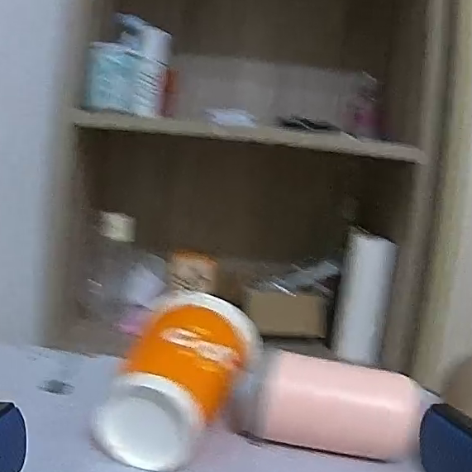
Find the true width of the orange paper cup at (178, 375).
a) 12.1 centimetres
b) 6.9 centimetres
b
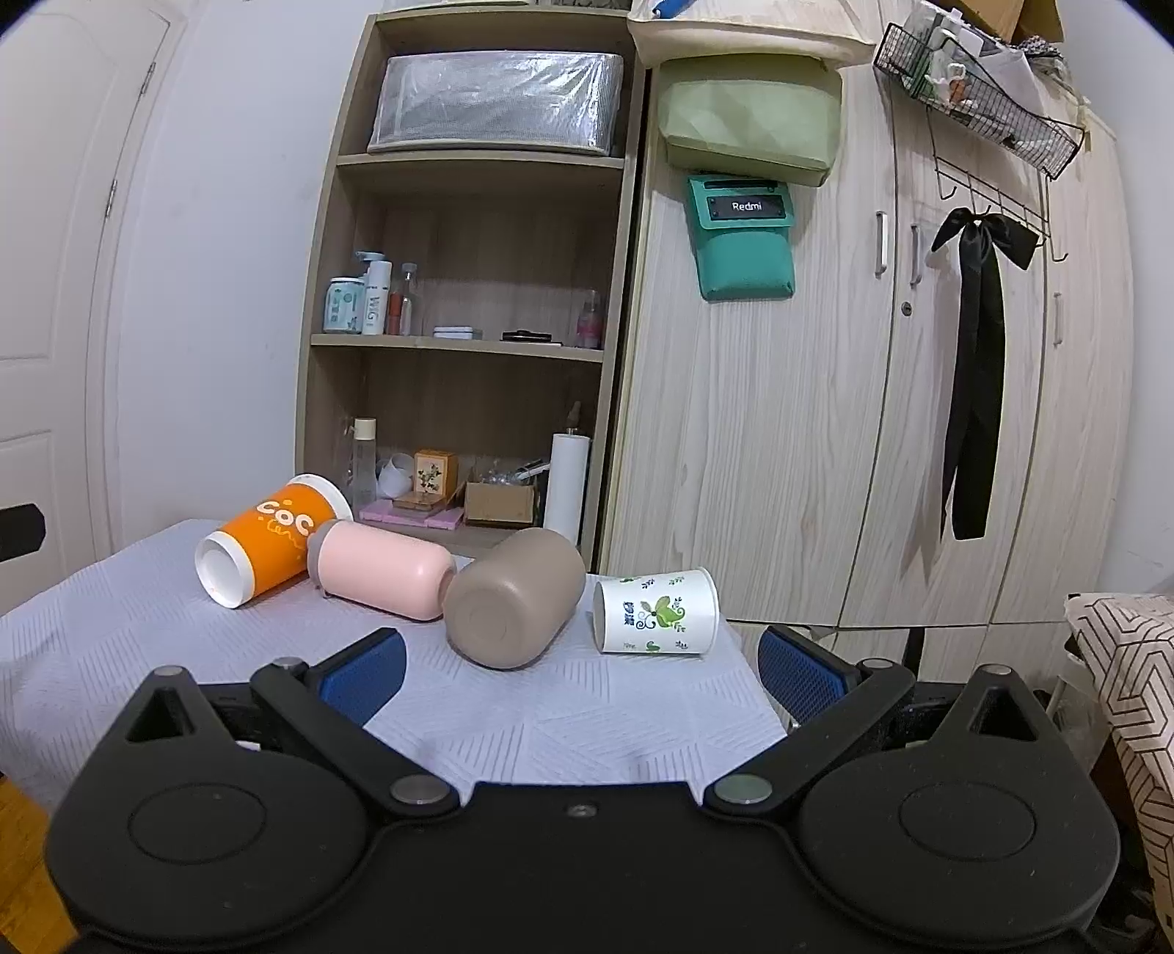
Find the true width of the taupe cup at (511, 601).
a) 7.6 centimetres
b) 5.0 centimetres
a
